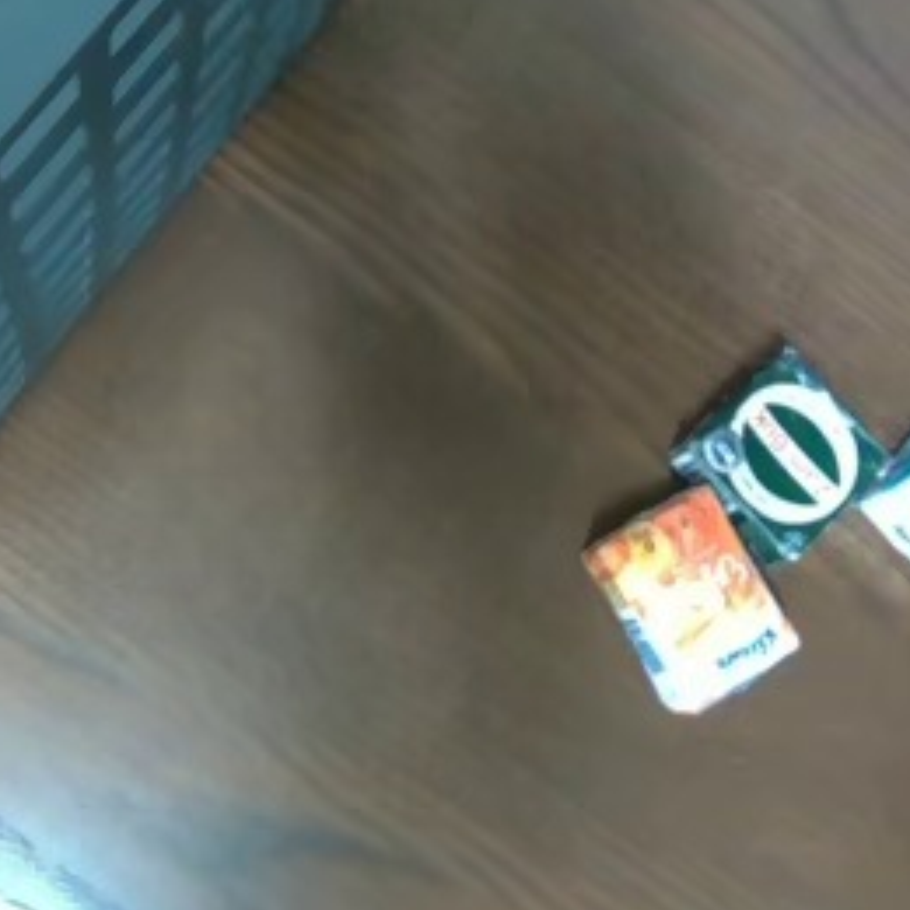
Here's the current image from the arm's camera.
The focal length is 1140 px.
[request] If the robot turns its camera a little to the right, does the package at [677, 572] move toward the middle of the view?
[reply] yes
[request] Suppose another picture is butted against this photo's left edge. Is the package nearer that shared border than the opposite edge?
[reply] no
